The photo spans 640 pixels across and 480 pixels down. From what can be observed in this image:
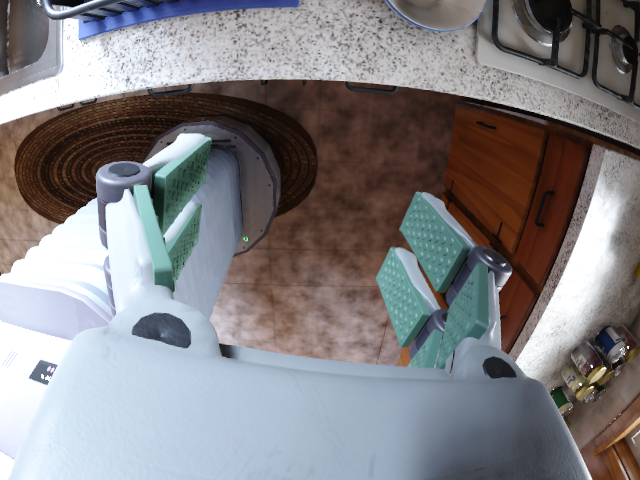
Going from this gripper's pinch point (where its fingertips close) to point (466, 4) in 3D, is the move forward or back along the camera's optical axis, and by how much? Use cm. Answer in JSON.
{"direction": "forward", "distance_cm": 18.0}

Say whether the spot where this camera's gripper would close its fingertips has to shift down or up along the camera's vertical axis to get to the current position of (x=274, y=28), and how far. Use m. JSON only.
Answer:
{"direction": "up", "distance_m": 0.283}

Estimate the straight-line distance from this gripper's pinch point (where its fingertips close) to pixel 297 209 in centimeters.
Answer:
136.4

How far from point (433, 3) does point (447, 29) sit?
78 mm

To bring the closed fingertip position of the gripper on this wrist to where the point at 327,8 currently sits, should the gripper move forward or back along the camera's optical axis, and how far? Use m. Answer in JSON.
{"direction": "forward", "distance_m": 0.219}

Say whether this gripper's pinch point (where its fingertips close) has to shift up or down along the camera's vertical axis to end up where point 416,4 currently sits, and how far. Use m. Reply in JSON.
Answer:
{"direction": "up", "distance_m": 0.319}

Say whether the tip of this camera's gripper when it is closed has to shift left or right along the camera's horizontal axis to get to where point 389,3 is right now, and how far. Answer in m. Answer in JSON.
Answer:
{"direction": "right", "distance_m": 0.089}

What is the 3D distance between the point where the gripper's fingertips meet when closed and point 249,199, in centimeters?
108.4

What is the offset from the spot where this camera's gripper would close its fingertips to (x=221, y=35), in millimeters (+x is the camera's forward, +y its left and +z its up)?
(231, 130, 279)

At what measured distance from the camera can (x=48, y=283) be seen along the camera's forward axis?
1.077ft

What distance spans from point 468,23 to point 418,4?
83 millimetres

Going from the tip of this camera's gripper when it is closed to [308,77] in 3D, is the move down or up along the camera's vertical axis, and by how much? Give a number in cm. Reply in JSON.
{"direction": "up", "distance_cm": 22.0}

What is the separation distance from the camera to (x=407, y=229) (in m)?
0.14

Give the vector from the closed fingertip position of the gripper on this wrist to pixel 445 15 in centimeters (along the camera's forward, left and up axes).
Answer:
(20.0, -17.8, 30.0)

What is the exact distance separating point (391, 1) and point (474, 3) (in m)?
0.11

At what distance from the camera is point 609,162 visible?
45.0cm

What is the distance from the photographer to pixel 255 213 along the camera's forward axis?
1.20 metres

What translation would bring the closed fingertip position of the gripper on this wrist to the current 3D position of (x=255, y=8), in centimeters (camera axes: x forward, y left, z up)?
(21.5, 8.1, 31.1)

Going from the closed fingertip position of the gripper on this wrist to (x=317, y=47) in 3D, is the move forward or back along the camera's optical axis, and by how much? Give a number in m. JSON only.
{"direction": "forward", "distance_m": 0.247}

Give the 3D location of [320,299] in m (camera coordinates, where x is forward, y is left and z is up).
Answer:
(1.753, -0.003, -0.335)
